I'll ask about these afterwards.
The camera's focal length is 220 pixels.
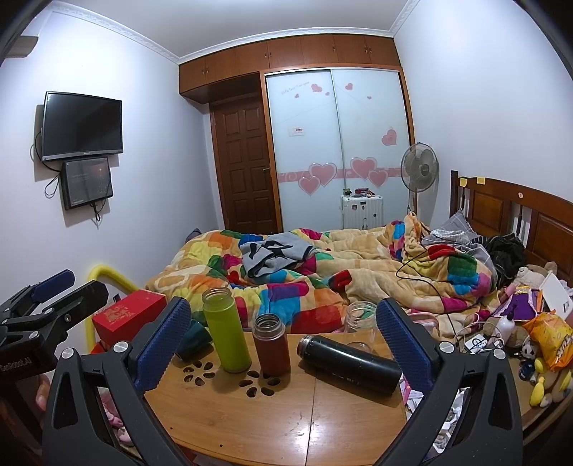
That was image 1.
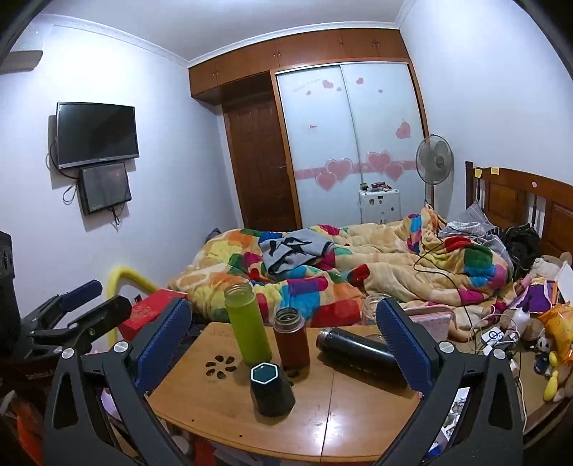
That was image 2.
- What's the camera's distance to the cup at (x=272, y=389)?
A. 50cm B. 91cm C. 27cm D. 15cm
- C
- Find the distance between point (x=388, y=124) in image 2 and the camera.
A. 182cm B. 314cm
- A
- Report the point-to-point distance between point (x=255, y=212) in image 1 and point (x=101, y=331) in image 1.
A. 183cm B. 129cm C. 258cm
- C
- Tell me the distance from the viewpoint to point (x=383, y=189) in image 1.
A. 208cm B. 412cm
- A
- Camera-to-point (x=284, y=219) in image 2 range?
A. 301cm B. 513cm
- A
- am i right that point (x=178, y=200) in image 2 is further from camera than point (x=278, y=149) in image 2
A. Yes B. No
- B
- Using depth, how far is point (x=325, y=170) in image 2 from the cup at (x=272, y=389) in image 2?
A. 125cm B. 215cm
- B
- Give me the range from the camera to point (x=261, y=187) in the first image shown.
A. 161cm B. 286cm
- B
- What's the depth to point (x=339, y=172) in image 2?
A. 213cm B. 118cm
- A
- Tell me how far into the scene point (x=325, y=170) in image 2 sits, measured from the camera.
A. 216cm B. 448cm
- A
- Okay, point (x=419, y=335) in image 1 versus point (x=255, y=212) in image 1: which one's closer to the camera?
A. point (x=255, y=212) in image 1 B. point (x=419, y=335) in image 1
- B
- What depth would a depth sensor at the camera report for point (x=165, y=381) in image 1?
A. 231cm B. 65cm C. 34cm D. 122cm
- C
